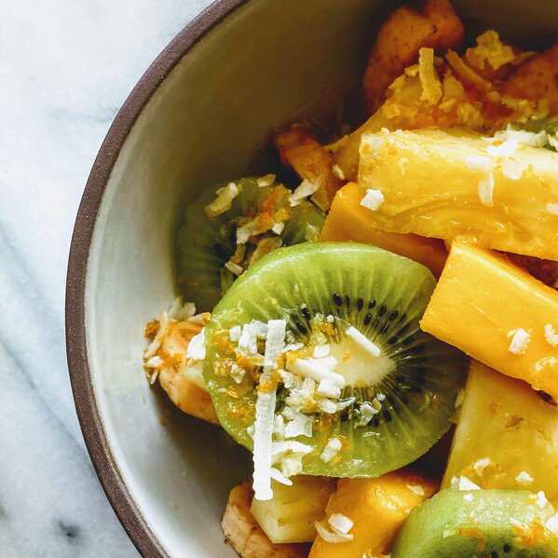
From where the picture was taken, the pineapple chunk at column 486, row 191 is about 296 mm away.
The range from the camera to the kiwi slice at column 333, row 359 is 303 mm.
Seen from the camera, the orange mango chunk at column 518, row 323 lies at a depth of 292 mm.
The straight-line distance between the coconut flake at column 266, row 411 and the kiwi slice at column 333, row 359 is 16 mm.
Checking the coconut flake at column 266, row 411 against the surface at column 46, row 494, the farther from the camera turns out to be the surface at column 46, row 494.
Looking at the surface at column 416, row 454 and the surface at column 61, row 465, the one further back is the surface at column 61, row 465.
